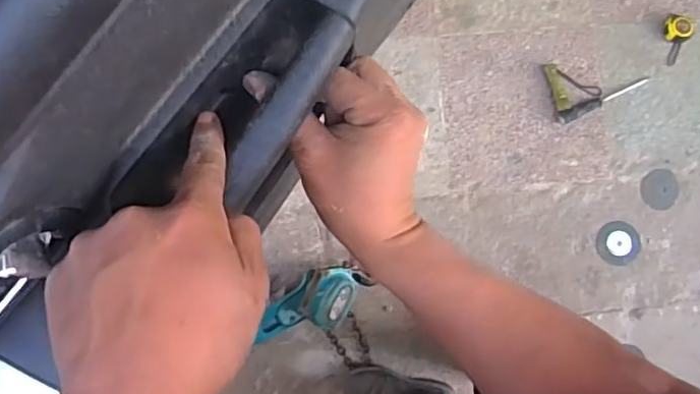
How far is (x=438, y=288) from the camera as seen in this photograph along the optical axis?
0.412m

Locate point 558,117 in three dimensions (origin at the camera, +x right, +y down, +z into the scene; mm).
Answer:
(497, -189, 1386)

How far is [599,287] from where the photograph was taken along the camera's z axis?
4.594ft

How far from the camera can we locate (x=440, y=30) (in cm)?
142.7

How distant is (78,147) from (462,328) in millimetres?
257

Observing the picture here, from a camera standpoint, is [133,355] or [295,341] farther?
[295,341]

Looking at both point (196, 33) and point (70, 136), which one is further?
point (196, 33)

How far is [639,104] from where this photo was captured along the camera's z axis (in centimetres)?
138.7

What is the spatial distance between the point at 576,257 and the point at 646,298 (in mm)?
193

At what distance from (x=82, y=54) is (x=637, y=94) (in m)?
1.390

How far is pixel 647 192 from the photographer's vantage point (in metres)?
1.379

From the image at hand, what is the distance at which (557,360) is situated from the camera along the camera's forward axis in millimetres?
396

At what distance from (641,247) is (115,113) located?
4.385 ft

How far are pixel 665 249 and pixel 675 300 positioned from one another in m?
0.122

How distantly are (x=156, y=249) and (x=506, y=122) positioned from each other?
3.989ft

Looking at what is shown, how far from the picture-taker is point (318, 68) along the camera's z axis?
1.219 ft

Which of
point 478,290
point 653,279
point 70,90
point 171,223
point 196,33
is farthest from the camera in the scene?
point 653,279

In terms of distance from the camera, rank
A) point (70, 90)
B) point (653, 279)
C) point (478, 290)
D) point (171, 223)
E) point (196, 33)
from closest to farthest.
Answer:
1. point (70, 90)
2. point (171, 223)
3. point (196, 33)
4. point (478, 290)
5. point (653, 279)

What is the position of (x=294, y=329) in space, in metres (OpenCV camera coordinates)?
(-0.121, 0.302, 1.437)

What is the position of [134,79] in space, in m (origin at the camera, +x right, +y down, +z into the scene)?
(-0.108, -0.060, 0.322)

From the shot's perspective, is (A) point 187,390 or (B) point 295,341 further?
(B) point 295,341

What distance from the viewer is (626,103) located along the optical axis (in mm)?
1391

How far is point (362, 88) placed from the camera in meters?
0.396
